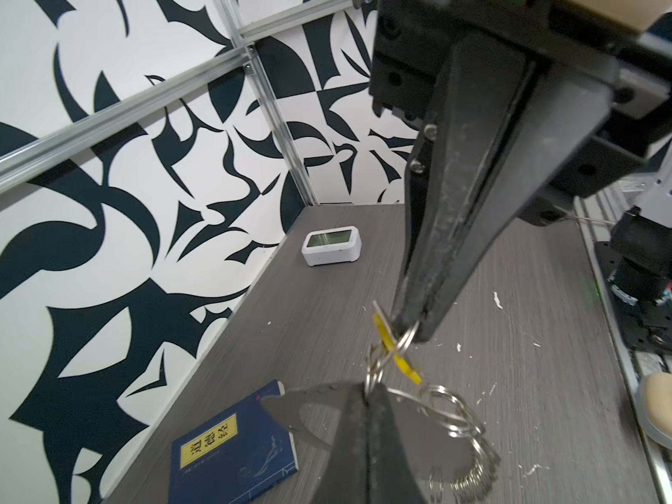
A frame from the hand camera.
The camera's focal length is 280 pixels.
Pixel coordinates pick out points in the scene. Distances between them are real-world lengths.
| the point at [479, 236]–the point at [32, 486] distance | 66.8 cm |
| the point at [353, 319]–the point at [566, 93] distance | 51.6 cm |
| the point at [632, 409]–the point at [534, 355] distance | 11.1 cm |
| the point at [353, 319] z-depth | 55.8 cm |
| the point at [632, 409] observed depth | 31.8 cm |
